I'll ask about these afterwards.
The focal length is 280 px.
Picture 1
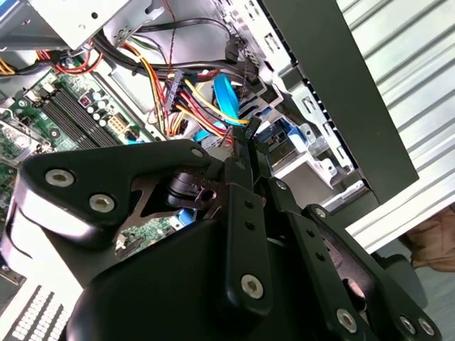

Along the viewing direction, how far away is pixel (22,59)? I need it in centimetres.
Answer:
about 30.6 cm
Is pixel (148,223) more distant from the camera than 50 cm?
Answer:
no
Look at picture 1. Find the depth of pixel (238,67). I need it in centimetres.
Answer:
about 28.0 cm
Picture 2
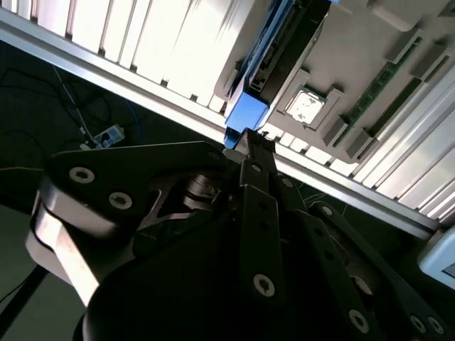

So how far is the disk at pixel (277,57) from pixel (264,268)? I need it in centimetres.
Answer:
about 14.0 cm
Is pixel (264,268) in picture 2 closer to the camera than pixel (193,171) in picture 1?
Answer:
yes
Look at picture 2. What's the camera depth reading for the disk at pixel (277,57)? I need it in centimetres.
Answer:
about 17.2 cm
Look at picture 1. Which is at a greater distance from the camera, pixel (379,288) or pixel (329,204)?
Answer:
pixel (329,204)
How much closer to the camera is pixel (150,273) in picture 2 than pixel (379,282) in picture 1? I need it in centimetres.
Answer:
2.9 cm
